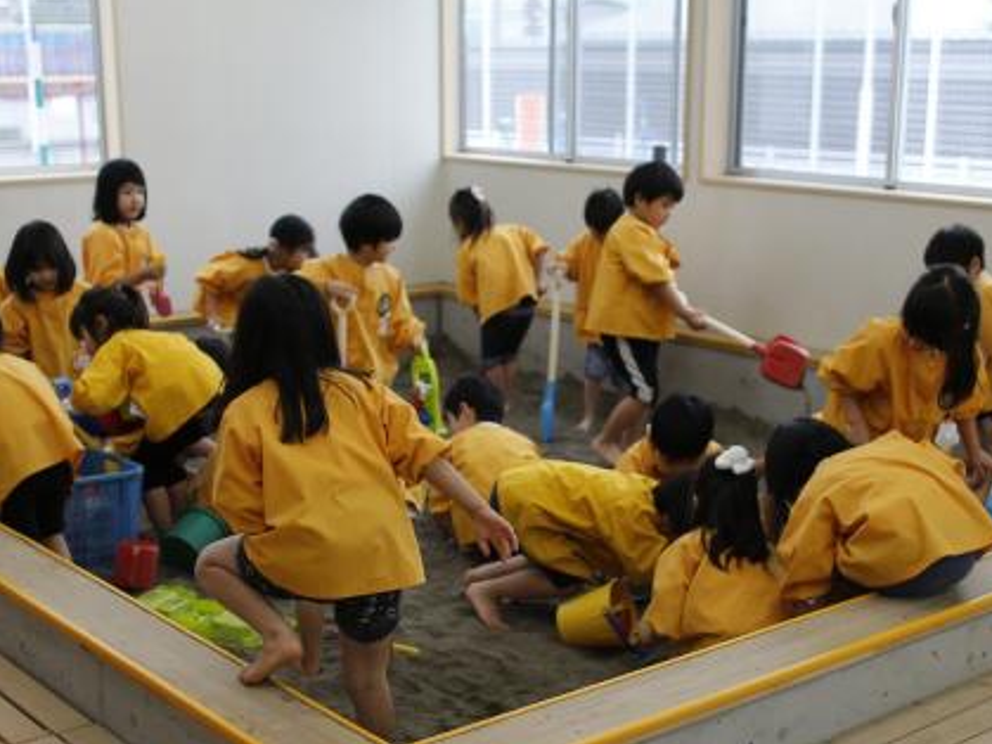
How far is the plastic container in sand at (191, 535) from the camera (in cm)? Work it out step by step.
Opposite edges: (214, 514), (167, 566)
Actual size ≈ 23.2 cm
Size in pixels = √((214 − 167)² + (566 − 514)²) = 70 px
Focal length ≈ 1510 px
Depth = focal length × actual size / size in pixels = 1510 × 23.2 / 70 = 500.5 cm
